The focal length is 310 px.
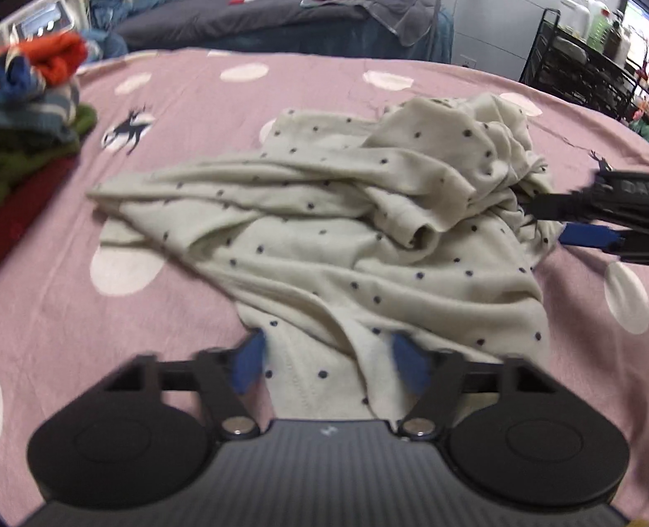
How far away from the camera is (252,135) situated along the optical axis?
26.5 cm

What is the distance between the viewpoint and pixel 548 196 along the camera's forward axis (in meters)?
0.15

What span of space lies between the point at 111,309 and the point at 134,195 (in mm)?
82

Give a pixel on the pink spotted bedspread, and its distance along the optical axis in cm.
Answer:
(180,96), 32.4 cm

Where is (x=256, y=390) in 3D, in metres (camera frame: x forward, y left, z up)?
(0.138, 0.034, -0.062)

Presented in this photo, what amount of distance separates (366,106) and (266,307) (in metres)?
0.25

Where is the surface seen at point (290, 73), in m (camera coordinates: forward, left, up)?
(0.359, 0.047, 0.260)

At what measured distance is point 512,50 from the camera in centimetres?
93.0

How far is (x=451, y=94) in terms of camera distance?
1.094ft

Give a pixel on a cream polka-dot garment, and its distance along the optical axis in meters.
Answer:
(346,228), 0.182 meters

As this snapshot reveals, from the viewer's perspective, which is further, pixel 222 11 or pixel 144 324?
pixel 222 11

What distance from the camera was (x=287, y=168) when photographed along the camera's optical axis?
0.20 metres

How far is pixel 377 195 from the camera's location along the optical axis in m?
0.17

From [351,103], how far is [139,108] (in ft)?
0.90

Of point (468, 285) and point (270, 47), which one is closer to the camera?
point (468, 285)

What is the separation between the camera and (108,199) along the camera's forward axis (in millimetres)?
187

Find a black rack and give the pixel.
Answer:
(582,71)

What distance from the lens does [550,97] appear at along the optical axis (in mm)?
330

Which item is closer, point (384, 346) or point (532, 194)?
point (384, 346)

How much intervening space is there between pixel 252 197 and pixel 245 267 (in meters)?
0.05
